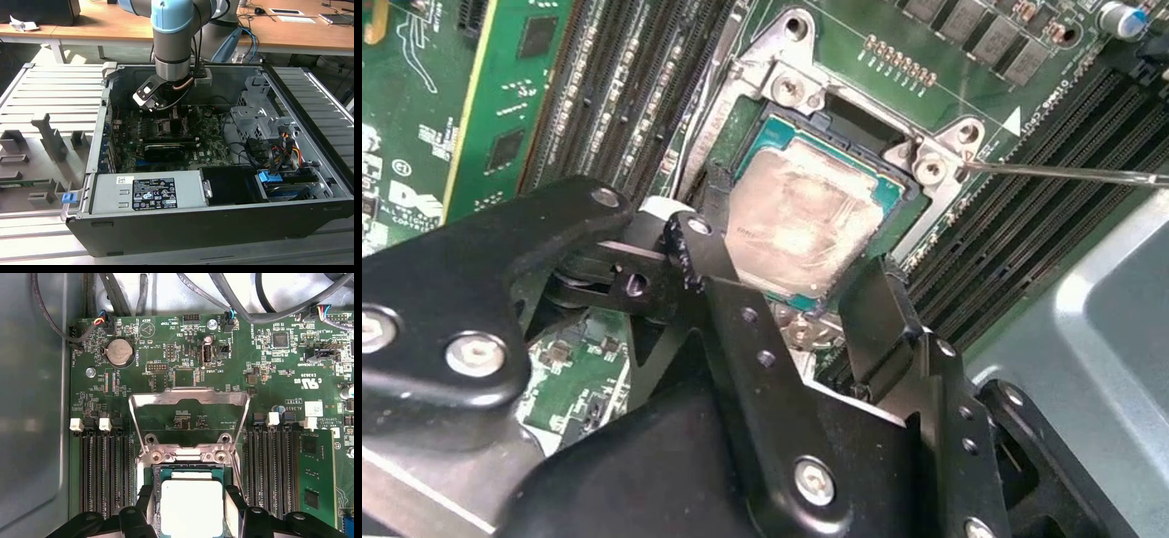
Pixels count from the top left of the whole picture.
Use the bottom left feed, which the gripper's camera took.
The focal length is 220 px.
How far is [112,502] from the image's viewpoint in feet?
0.531

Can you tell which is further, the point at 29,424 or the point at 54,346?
the point at 54,346

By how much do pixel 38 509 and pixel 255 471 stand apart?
0.146 m

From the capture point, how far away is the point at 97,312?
18.9 cm

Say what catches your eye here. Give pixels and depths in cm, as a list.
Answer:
- cpu cover [188,397]: 16.6 cm

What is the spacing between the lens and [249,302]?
0.594 ft

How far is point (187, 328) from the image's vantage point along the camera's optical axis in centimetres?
17.0

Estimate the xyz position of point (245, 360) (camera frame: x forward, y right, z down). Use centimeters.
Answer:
(16.7, 5.3, -3.6)

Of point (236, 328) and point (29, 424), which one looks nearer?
point (29, 424)

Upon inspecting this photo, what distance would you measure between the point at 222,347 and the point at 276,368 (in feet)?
0.149

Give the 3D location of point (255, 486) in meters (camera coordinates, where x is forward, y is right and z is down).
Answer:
(0.159, 0.058, 0.057)

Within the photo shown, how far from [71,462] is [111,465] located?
3.1 centimetres

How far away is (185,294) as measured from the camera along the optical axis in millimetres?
185

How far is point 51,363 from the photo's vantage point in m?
0.150

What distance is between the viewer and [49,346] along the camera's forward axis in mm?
148

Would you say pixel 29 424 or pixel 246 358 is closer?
pixel 29 424

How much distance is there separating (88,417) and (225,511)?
4.68 inches

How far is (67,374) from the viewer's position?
0.168 metres
